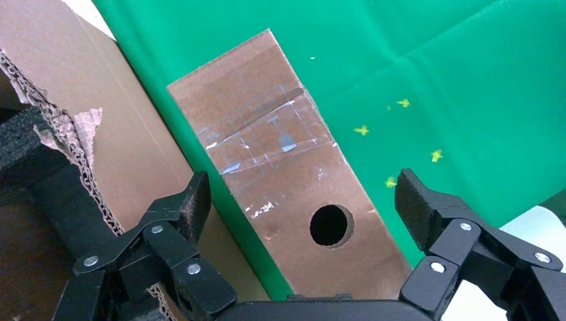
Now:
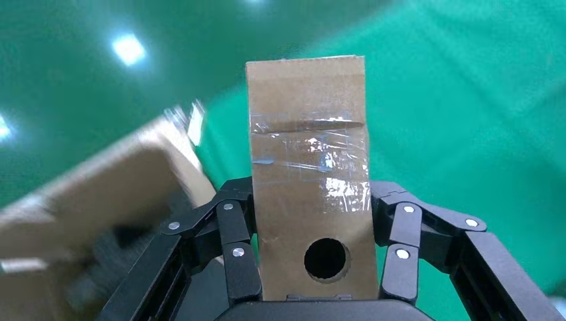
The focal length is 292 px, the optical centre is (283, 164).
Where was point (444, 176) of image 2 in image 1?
[454, 46]
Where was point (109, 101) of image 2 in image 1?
out of view
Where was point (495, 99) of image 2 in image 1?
out of view
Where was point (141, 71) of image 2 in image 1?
out of view
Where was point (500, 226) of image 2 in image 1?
[517, 115]
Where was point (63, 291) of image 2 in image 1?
out of view
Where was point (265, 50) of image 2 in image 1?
out of view
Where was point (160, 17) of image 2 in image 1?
out of view
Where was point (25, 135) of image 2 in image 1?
out of view
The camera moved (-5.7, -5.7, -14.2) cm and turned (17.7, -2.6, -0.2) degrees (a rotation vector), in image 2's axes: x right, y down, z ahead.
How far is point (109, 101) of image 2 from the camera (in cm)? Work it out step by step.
In image 1: out of view, so can't triangulate
Estimated depth ~ 56.5 cm
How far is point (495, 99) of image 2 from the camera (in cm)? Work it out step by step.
In image 1: out of view, so can't triangulate
Estimated depth ~ 57.7 cm
